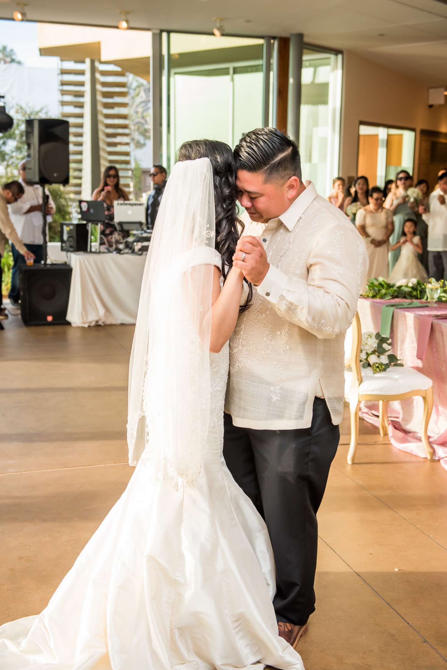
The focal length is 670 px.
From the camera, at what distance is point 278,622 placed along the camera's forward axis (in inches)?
81.9

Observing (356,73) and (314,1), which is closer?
(314,1)

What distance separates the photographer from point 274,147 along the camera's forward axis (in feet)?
5.93

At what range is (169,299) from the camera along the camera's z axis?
70.2 inches

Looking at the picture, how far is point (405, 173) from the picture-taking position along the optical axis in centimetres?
923

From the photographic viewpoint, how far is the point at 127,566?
1781 mm

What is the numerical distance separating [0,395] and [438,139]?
11.1 m

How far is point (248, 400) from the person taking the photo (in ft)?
6.49

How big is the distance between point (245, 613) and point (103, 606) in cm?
39

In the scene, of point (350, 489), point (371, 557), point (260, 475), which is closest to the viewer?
point (260, 475)

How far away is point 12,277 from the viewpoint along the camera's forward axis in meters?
8.82

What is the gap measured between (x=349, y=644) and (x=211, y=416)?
0.86 m

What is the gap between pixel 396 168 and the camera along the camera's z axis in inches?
485

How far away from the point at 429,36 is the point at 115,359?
7.00 m

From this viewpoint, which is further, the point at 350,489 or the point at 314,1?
the point at 314,1

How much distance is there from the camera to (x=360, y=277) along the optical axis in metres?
1.93

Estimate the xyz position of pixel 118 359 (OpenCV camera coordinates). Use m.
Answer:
(-0.93, 0.21, 5.96)

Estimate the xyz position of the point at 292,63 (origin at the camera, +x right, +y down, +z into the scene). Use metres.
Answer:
(1.02, -4.03, 9.98)

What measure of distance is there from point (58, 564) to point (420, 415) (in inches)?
93.3

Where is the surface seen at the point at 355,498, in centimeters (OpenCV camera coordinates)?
(63, 78, 318)

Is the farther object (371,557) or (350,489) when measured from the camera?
(350,489)

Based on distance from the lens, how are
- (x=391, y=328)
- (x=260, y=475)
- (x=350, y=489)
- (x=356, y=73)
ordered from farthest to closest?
(x=356, y=73) > (x=391, y=328) > (x=350, y=489) > (x=260, y=475)

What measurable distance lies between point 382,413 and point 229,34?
784 centimetres
